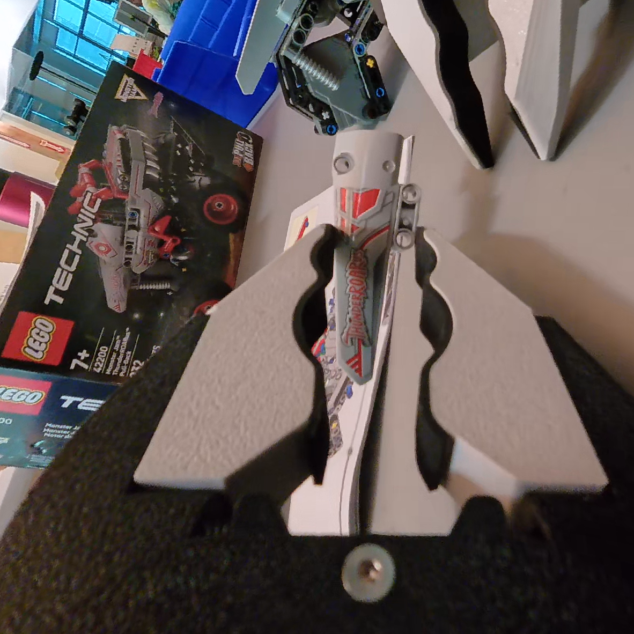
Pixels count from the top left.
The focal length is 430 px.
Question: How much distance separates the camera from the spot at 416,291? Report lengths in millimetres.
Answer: 178

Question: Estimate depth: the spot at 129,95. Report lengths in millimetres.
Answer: 373

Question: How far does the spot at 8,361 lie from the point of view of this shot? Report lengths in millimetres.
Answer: 294

